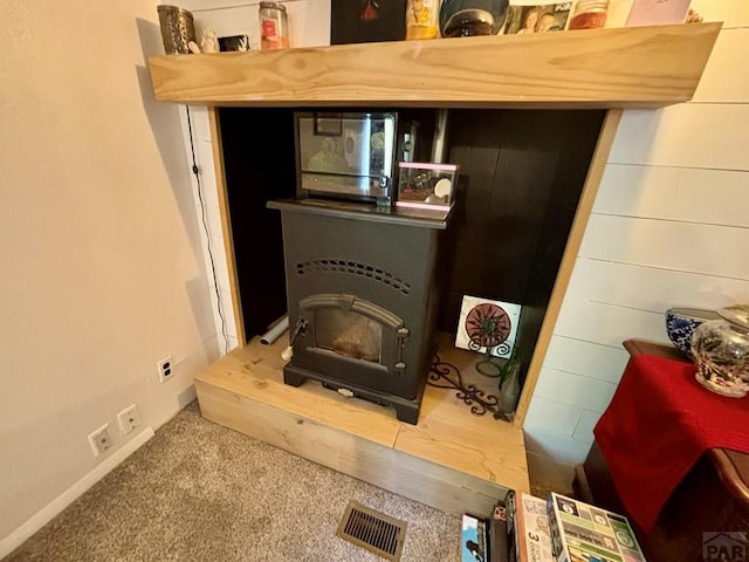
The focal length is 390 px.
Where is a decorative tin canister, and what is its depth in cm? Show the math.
Position in the image: (176, 29)
Edge pixels: (170, 6), (181, 53)
Size in pixels = sqrt((181 - 170)^2 + (53 - 6)^2) = 48 px
Real size: about 16.7 cm
Depth = focal length * real size / size in pixels = 390 * 16.7 / 48 = 135.7 cm
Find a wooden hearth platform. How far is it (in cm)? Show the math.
Position in the image: (371, 430)
Edge pixels: (196, 381), (526, 474)
Size in pixels = sqrt((526 - 196)^2 + (474 - 381)^2) = 343 px
Real size: about 137.1 cm
Depth = focal length * real size / size in pixels = 390 * 137.1 / 343 = 155.9 cm
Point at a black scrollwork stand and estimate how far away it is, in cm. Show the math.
Position in the image: (464, 390)
Edge pixels: (431, 368), (509, 420)
Size in pixels = sqrt((509 - 431)^2 + (420 - 368)^2) = 94 px
Real size: about 42.1 cm
Depth = focal length * real size / size in pixels = 390 * 42.1 / 94 = 174.7 cm
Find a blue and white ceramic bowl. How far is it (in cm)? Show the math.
Position in the image: (686, 324)
Edge pixels: (668, 338), (713, 310)
Size in pixels = sqrt((713 - 668)^2 + (338 - 310)^2) = 53 px
Real size: about 15.7 cm
Depth = focal length * real size / size in pixels = 390 * 15.7 / 53 = 115.5 cm
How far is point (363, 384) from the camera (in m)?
1.60
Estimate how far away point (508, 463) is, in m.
1.41
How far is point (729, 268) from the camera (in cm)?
112.1
